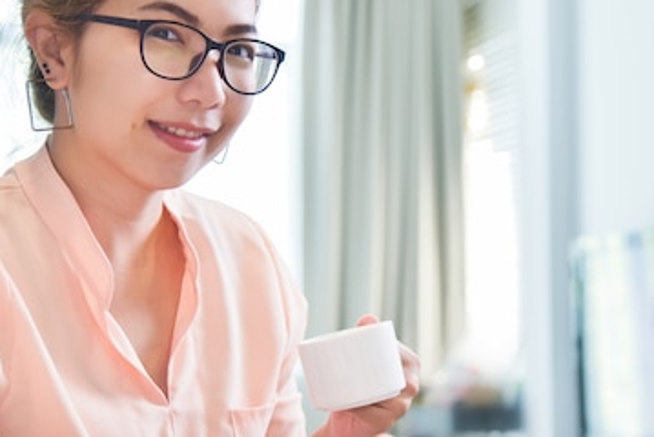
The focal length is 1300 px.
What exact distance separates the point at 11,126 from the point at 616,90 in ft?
7.51

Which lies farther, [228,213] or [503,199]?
[503,199]

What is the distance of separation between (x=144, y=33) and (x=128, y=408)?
1.27 ft

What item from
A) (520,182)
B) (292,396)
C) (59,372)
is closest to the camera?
(59,372)

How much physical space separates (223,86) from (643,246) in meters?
2.27

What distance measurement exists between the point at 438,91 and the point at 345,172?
52 centimetres

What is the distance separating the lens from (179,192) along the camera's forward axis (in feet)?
5.34

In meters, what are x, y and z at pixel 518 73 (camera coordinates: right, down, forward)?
(0.68, -0.52, 4.64)

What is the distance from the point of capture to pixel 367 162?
5.17m

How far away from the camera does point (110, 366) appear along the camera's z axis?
1.35 m

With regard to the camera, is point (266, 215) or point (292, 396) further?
point (266, 215)

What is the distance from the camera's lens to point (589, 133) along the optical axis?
13.2 ft

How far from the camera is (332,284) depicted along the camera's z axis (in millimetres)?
5028

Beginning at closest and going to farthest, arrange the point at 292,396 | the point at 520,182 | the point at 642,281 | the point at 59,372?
1. the point at 59,372
2. the point at 292,396
3. the point at 642,281
4. the point at 520,182

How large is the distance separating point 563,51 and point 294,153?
140cm

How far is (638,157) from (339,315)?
1.70 metres

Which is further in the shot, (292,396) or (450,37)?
(450,37)

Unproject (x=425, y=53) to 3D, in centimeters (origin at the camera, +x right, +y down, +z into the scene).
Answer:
(40, -66, 525)

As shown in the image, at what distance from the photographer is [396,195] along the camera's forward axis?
5174 mm

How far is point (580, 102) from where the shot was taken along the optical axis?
411 centimetres

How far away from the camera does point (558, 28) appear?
13.7 ft

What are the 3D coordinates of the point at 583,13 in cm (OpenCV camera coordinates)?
(81, -64, 410)

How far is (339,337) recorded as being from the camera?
114 centimetres
